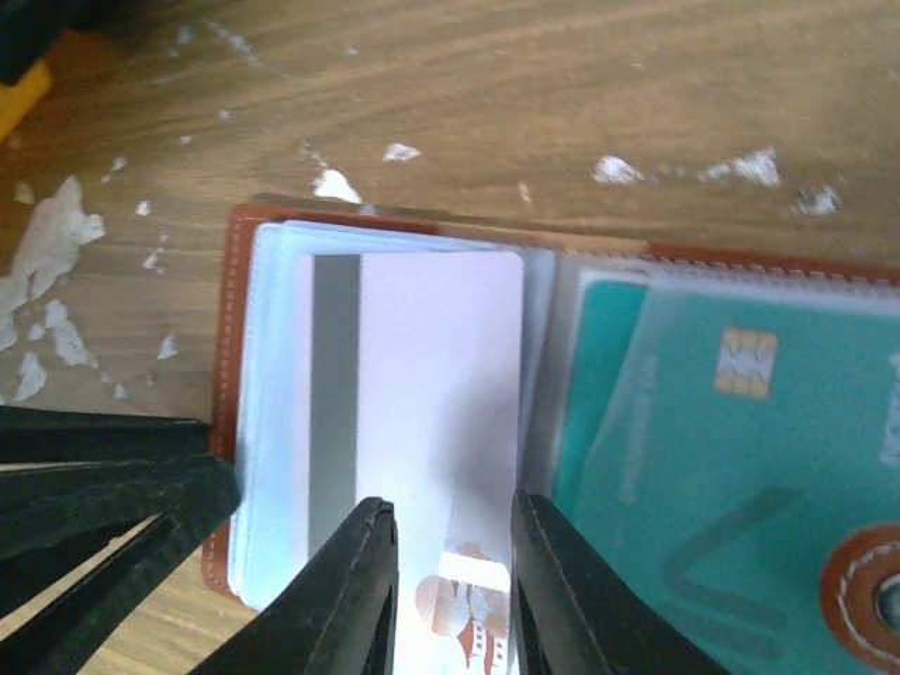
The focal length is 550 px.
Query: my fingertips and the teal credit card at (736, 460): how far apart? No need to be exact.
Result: Approx. 2 in.
